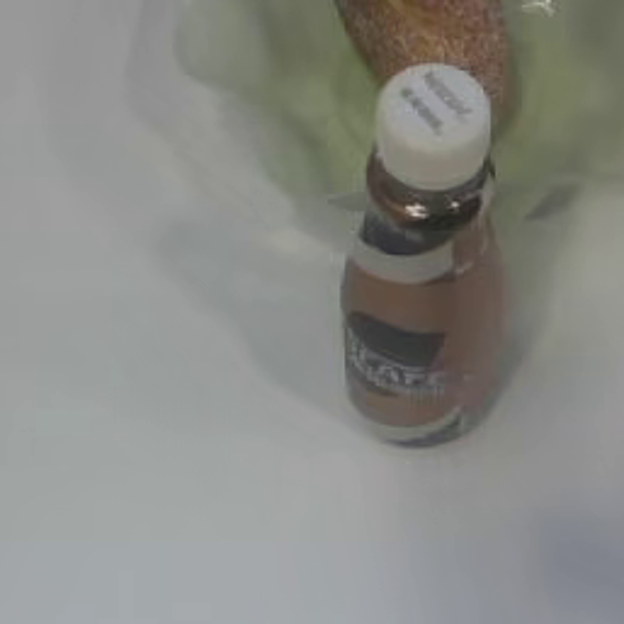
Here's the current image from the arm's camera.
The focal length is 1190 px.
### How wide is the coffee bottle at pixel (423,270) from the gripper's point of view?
4.7 cm

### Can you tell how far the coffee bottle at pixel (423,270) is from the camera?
36.5 cm

